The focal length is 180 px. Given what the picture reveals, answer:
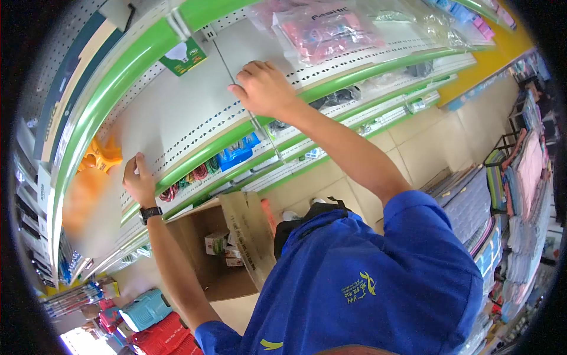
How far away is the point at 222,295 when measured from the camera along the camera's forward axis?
96.9cm

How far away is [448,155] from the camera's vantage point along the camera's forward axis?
1.982 metres

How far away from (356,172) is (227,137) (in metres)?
0.269

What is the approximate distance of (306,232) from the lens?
21.40 inches

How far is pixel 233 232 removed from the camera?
0.652 meters

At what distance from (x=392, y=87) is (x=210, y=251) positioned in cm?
134.7

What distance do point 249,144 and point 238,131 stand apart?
292 mm

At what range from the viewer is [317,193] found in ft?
5.713

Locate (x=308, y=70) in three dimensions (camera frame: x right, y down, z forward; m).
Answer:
(0.038, -0.243, 0.344)

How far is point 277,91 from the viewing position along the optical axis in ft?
0.920

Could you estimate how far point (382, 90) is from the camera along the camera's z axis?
69.0 centimetres

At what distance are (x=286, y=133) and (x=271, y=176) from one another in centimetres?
81.9

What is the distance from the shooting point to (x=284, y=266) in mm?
396

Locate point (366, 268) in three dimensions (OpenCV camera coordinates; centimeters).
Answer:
(10.4, 11.9, 21.4)

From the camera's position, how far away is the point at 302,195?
166.1 centimetres

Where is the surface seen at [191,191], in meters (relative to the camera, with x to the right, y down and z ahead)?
(-0.430, 0.040, 0.703)
